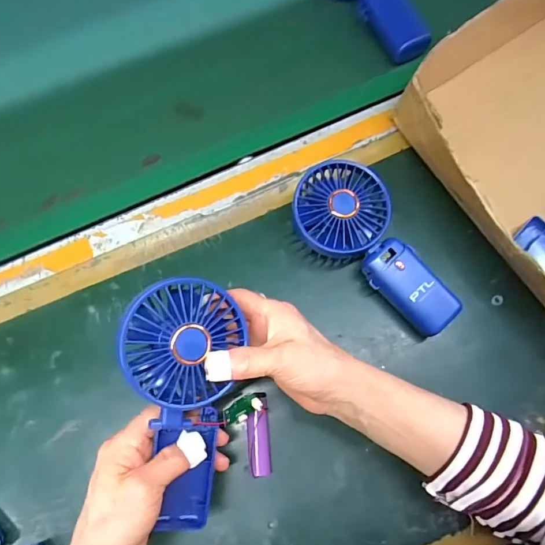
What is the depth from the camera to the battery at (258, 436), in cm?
36.9
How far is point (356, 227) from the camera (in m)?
0.358
